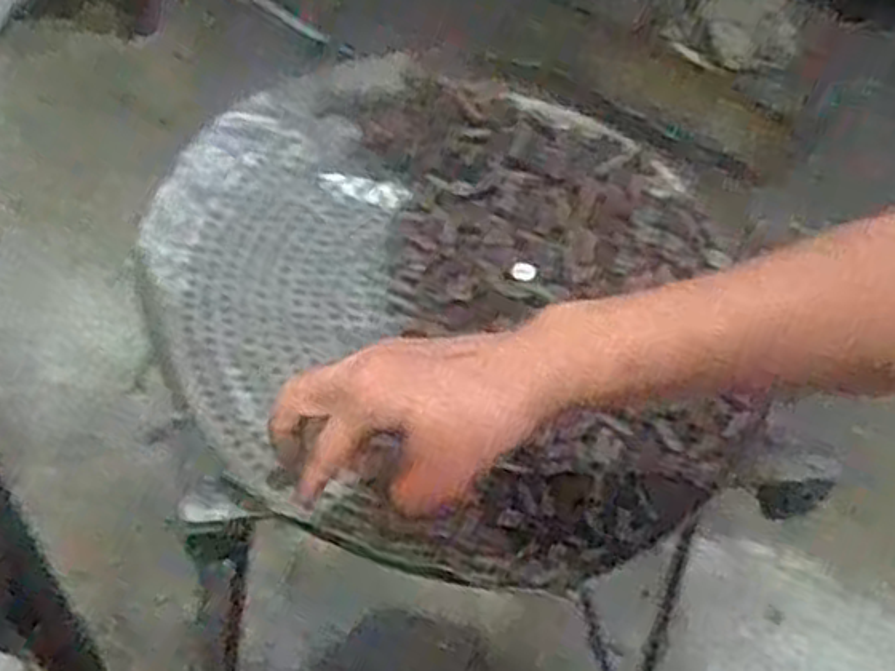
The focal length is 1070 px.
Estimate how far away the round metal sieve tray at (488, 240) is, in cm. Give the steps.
Edges: (136, 248), (737, 248)
Actual size: about 39.1 cm
Size in pixels = 737 - 136 = 601 px
Distance from the camera = focal length * actual size / size in pixels = 1070 * 39.1 / 601 = 69.6 cm
